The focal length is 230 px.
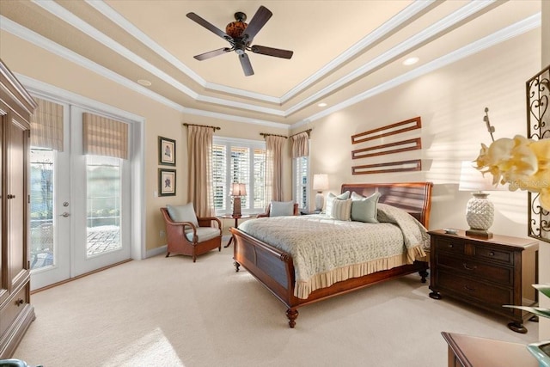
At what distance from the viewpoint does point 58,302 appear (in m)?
2.60

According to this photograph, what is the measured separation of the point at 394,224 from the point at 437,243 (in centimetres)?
49

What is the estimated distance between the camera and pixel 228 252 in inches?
182

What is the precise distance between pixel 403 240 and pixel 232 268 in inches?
98.0

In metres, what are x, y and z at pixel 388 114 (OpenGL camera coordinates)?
(1.90, 1.15, -3.89)

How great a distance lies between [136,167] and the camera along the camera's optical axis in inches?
162

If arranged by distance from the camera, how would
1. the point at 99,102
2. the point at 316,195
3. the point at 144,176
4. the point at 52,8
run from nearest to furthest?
the point at 52,8
the point at 99,102
the point at 144,176
the point at 316,195

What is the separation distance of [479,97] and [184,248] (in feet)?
15.6

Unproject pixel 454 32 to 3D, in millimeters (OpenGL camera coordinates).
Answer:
(2034, 1717, -2648)

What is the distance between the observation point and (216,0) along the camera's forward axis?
248 centimetres

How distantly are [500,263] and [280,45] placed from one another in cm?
355

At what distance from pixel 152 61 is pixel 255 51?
1736 mm

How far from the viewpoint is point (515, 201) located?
2537 mm

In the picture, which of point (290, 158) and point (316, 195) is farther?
point (290, 158)

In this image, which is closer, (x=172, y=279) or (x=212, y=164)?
(x=172, y=279)

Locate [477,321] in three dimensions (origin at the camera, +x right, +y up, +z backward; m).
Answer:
(1.96, -1.33, -2.26)

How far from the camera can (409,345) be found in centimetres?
193

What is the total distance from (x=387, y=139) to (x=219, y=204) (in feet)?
12.6

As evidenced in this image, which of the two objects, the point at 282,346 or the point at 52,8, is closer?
the point at 282,346

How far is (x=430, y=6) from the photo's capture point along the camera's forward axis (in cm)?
238

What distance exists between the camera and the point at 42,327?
85.4 inches

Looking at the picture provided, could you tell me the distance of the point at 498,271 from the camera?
7.34ft

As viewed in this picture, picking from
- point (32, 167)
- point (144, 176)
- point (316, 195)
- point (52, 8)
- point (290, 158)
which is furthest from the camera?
point (290, 158)
